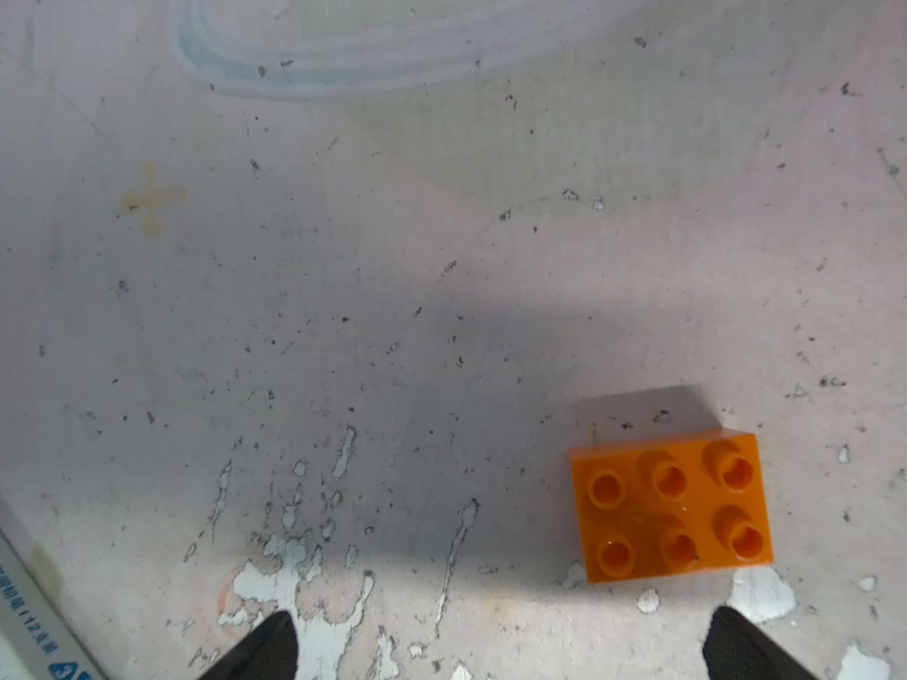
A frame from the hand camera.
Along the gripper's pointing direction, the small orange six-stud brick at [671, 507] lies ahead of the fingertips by 2.0 cm.
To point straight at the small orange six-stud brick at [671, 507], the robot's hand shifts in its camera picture up.
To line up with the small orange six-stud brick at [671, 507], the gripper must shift right.
